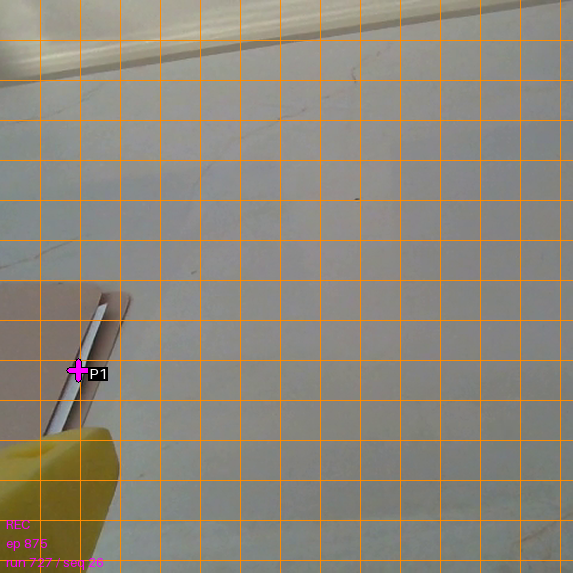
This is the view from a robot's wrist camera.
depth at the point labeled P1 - 20.0 cm
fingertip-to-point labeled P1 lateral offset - left 11.6 cm
